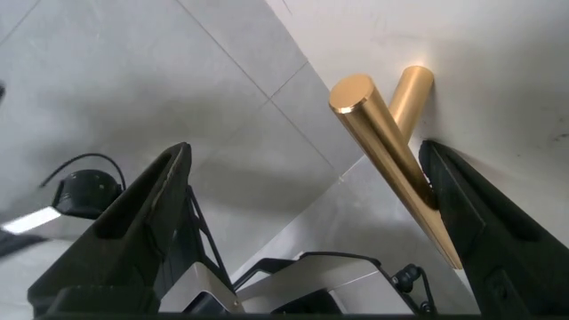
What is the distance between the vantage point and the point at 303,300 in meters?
0.628

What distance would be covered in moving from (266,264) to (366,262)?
0.784 ft

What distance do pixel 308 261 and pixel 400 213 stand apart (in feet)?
0.912

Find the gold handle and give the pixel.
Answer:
(390, 141)

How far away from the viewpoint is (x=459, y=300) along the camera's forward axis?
594mm

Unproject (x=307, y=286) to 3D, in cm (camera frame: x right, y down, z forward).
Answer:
(5.3, 28.4, 64.0)

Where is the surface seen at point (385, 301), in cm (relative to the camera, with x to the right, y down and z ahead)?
(20.6, 28.9, 57.9)

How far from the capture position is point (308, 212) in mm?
976

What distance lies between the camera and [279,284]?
658mm

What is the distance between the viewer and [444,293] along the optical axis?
61.7 centimetres

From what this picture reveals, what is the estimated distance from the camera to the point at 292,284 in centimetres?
65.0

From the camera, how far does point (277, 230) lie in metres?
1.001

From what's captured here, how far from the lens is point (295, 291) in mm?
642
